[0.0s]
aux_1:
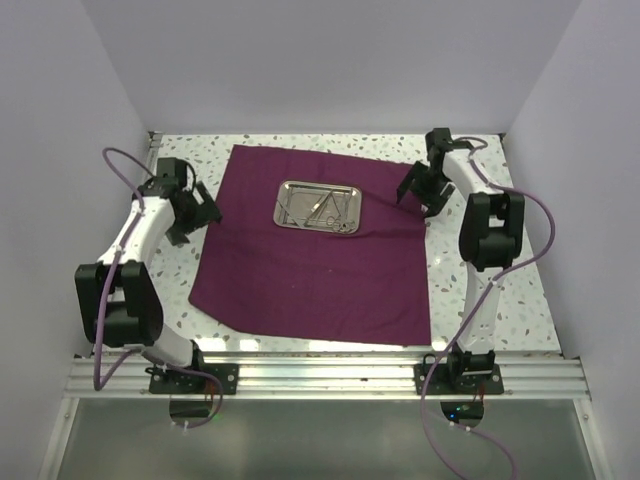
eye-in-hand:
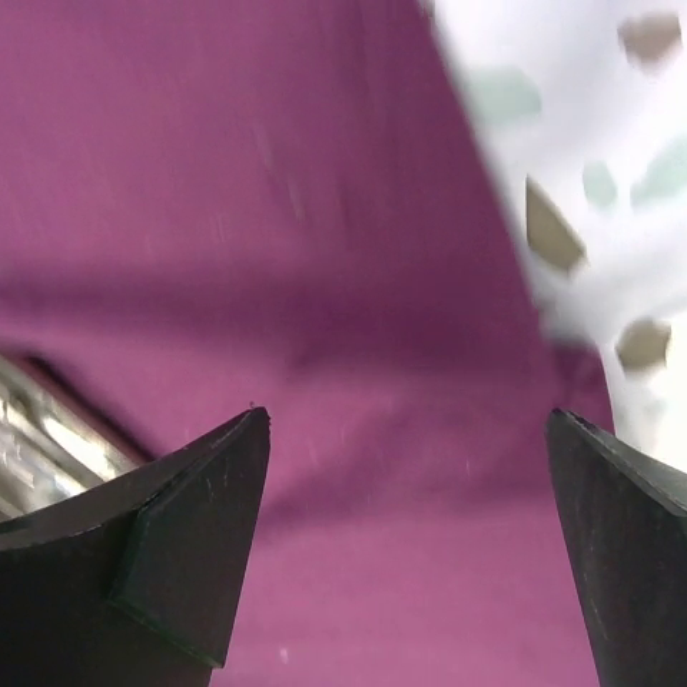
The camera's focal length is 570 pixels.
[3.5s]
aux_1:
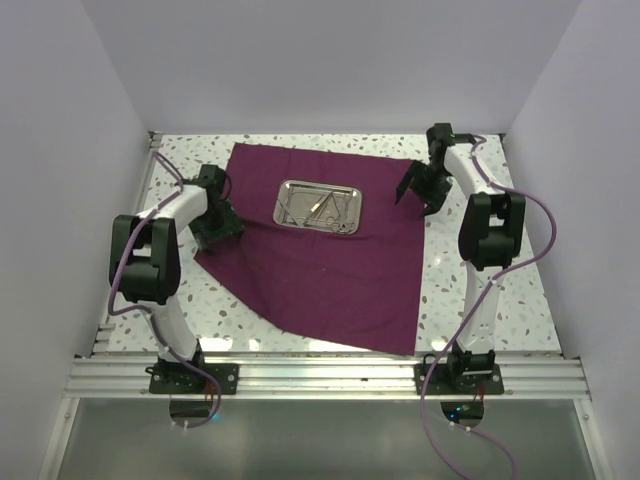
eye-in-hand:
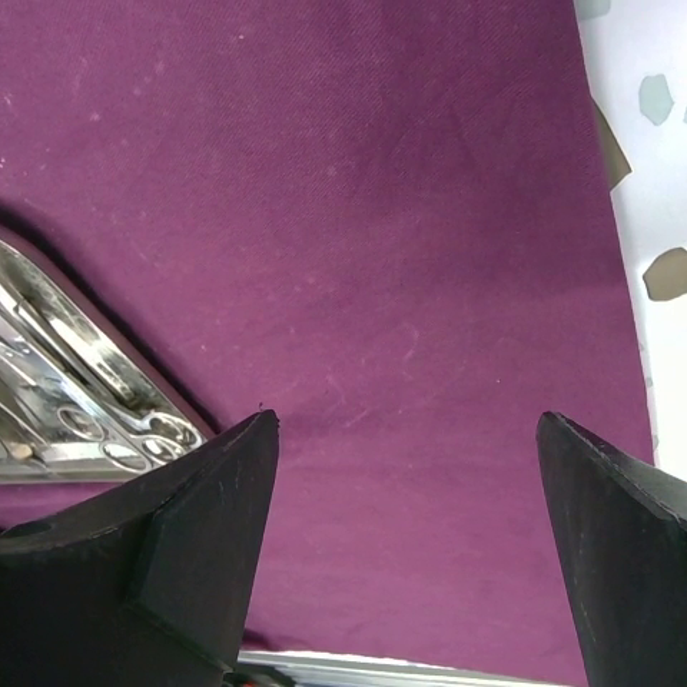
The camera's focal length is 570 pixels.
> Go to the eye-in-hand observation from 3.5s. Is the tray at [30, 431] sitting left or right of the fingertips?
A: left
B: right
A
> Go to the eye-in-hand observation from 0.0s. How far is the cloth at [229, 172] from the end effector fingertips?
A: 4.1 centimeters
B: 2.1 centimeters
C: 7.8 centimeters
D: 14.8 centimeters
C
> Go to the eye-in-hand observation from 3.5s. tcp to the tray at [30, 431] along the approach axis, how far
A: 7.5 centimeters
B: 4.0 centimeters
A
